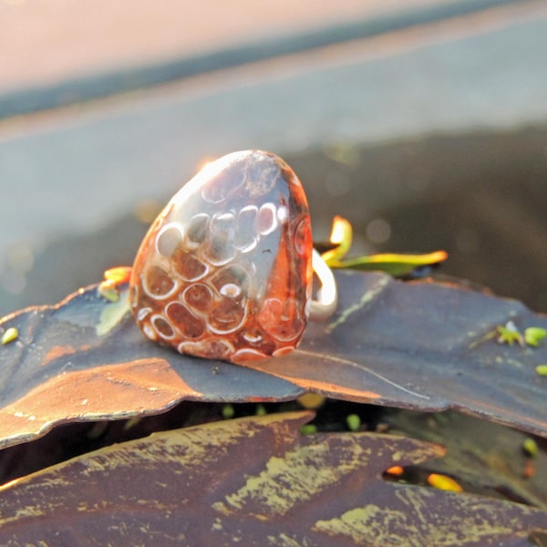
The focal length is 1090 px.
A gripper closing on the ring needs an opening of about twenty-eight millimetres.
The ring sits one hundred forty-eight millimetres from the camera.
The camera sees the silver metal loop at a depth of one hundred sixty-seven millimetres.
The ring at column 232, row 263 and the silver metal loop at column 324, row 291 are twenty-four millimetres apart.
